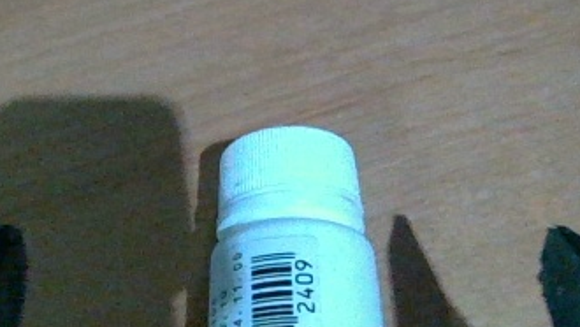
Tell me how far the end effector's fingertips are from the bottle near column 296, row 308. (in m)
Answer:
0.015 meters
